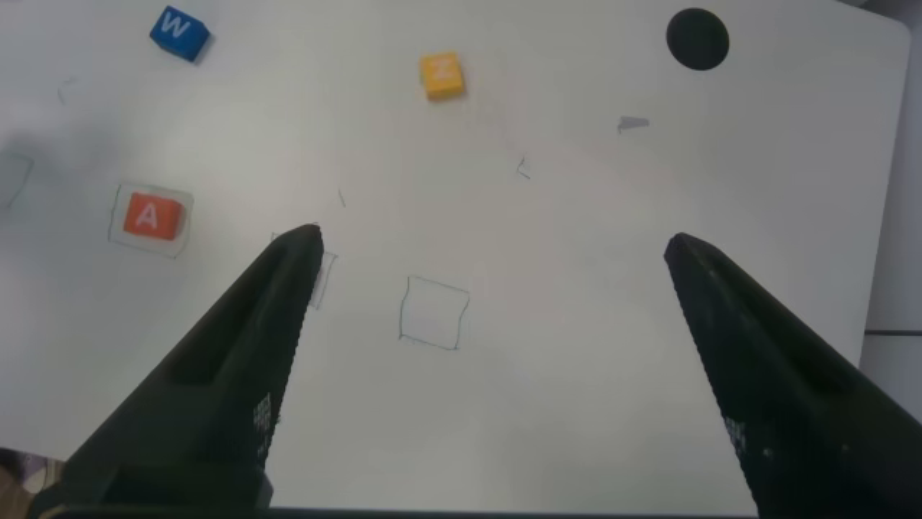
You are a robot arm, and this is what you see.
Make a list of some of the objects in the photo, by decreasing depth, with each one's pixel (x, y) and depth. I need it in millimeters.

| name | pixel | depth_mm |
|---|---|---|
| yellow letter block | [441, 74] | 372 |
| blue letter block | [179, 33] | 356 |
| red letter block | [147, 215] | 340 |

